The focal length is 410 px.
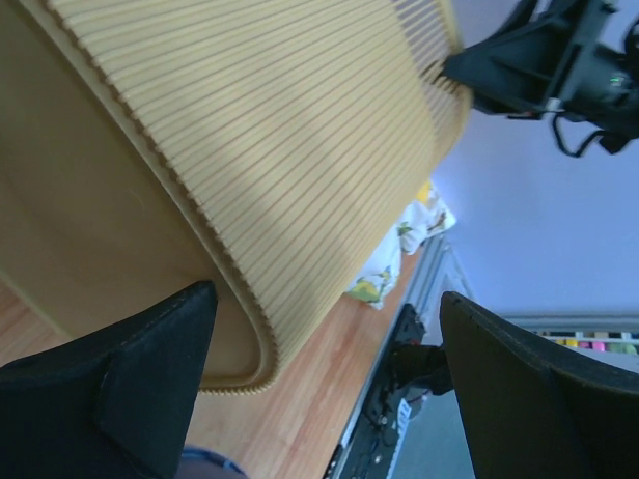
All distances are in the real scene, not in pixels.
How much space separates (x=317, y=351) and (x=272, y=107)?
0.388 meters

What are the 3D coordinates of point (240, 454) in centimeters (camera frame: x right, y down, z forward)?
(-7.7, 20.9, 39.0)

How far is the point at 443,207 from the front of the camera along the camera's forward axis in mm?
728

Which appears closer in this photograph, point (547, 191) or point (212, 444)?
point (212, 444)

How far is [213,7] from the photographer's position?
0.137 metres

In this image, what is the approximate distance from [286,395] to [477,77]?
36.3 cm

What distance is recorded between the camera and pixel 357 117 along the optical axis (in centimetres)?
19.9

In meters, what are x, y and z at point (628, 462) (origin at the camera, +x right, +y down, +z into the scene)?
(0.044, 0.032, 0.056)

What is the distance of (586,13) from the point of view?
280 mm

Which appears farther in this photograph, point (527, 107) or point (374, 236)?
point (527, 107)

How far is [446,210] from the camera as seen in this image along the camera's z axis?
2.462ft

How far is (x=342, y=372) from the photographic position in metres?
0.523

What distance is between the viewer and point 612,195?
61.2 centimetres

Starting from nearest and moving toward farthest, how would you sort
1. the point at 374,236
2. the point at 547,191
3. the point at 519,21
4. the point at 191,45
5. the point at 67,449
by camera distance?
1. the point at 67,449
2. the point at 191,45
3. the point at 374,236
4. the point at 519,21
5. the point at 547,191

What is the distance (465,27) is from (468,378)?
22.77 inches

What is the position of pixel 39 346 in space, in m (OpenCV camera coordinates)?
(-0.193, 0.074, 0.281)

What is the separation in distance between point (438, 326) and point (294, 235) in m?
0.654

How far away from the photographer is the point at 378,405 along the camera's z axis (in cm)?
56.2

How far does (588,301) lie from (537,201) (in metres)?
0.250

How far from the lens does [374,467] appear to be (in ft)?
1.776

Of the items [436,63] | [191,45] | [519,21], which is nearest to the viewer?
[191,45]

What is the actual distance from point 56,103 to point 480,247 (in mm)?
789
